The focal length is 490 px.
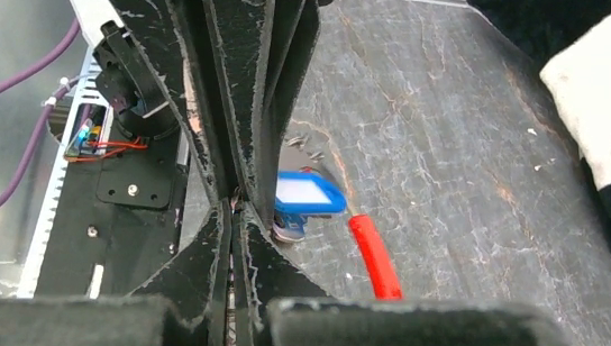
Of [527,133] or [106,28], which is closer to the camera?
[106,28]

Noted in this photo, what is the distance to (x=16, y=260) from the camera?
0.399 m

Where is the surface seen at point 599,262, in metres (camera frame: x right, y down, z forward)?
(0.290, 0.088, 0.531)

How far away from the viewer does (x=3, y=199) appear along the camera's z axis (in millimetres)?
390

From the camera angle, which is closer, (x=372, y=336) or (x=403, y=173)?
(x=372, y=336)

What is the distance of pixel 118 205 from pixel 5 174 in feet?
0.378

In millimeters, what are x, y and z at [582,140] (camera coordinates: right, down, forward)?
(276, -33, 530)

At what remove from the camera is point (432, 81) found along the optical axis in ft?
1.945

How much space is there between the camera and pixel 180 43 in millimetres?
122

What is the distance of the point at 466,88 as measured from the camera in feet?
1.963

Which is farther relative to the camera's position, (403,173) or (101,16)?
(403,173)

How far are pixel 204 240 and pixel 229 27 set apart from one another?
0.170ft

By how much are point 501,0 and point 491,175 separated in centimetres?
21.3

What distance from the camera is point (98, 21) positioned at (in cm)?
35.1

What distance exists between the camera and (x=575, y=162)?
0.582m

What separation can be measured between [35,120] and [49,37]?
0.358 ft

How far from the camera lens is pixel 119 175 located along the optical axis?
44.5 centimetres
